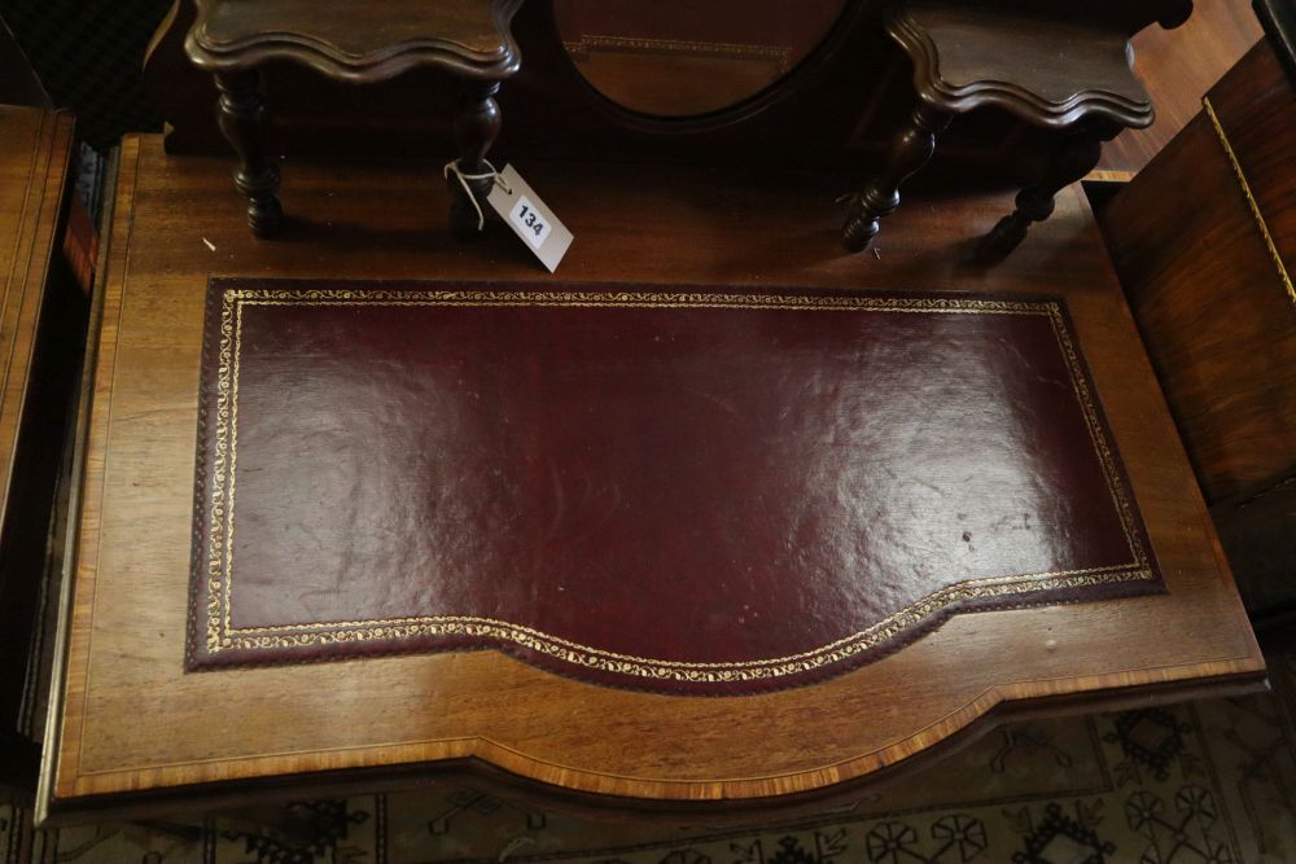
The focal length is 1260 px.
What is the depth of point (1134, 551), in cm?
100.5
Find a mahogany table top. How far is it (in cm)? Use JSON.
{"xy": [499, 689], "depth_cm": 86.9}
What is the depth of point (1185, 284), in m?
1.072
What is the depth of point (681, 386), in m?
0.997
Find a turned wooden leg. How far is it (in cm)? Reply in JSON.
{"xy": [250, 149], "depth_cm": 89.1}
